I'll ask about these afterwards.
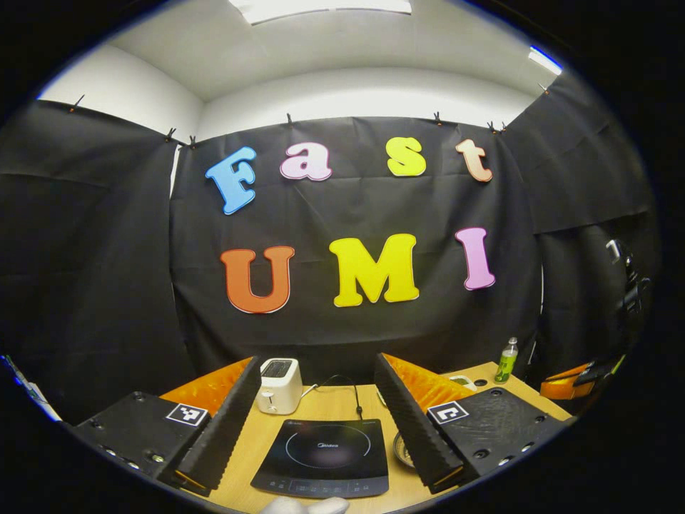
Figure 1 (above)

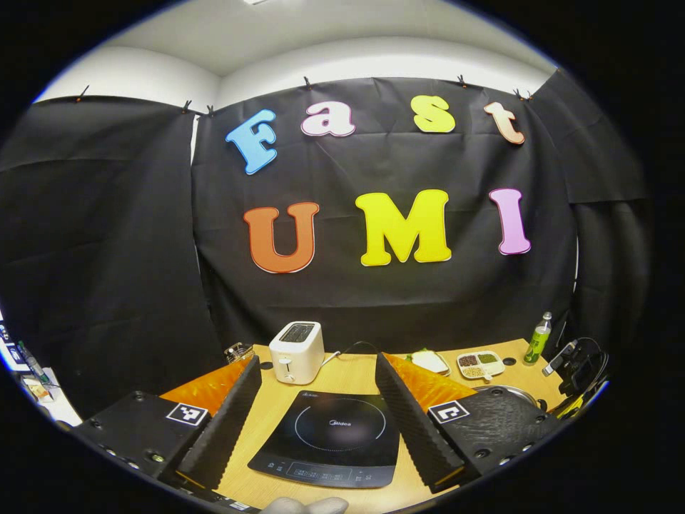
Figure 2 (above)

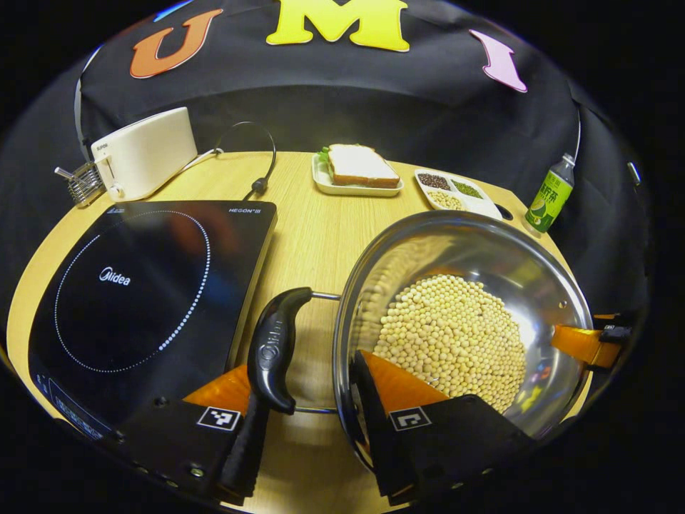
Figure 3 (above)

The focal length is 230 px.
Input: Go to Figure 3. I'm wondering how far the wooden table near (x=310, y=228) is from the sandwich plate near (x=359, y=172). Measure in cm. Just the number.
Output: 13.0
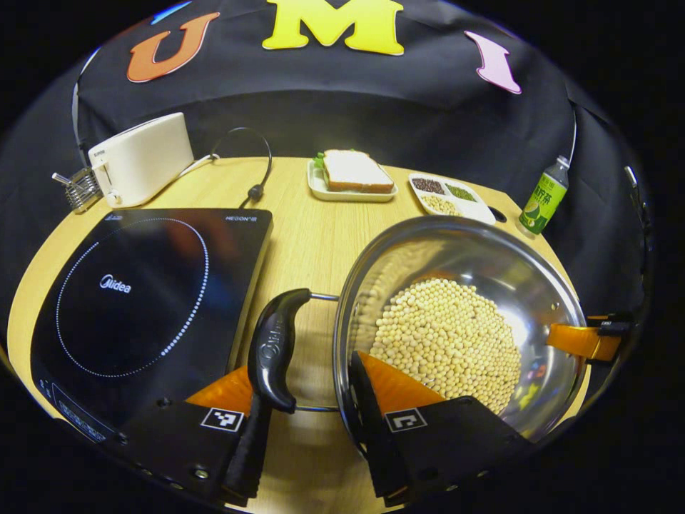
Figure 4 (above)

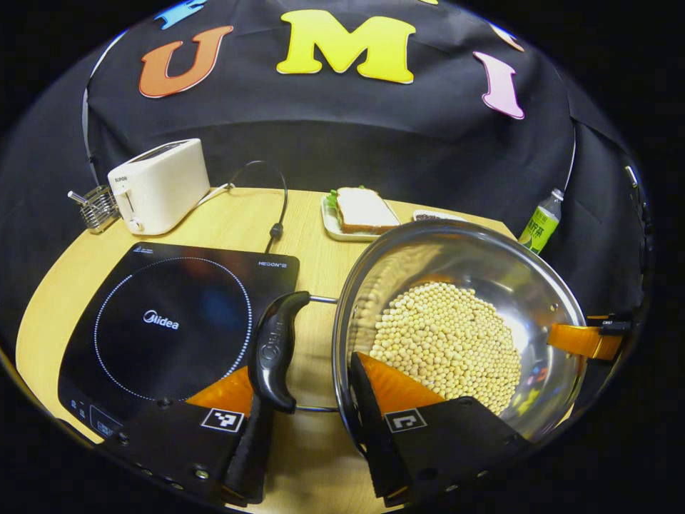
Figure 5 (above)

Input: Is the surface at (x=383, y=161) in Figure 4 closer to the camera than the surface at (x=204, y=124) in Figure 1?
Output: yes
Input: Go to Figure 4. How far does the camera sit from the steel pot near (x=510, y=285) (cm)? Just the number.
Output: 21.3
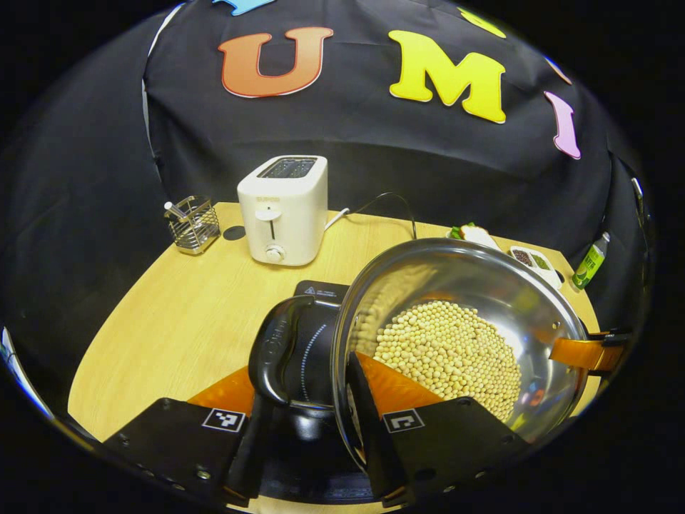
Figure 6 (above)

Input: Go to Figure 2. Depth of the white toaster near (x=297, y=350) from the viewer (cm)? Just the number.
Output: 55.3
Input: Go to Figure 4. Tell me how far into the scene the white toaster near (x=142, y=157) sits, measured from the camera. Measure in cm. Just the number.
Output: 23.3
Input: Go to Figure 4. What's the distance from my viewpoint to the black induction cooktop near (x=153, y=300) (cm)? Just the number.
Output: 12.9
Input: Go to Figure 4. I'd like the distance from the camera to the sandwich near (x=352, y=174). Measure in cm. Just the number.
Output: 32.9
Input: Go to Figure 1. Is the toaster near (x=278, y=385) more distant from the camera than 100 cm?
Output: no
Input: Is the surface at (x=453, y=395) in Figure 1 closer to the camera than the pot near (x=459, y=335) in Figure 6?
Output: yes
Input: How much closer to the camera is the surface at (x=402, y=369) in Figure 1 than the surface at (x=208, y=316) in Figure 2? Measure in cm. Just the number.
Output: 73.8
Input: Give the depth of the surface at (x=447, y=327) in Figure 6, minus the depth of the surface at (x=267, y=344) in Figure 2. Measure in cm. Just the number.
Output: -70.4
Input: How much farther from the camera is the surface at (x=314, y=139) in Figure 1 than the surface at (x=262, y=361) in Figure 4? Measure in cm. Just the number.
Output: 83.9
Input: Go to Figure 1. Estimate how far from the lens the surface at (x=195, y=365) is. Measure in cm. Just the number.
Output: 78.9
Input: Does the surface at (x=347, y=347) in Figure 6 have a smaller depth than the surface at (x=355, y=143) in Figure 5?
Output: yes
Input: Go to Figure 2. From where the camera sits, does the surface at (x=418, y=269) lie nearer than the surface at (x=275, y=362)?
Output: no
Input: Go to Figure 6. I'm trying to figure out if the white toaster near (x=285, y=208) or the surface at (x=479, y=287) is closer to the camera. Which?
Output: surface at (x=479, y=287)
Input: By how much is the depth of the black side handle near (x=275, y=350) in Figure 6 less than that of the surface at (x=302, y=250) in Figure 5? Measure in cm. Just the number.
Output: 24.0
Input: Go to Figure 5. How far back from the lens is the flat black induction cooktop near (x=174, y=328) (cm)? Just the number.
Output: 16.4
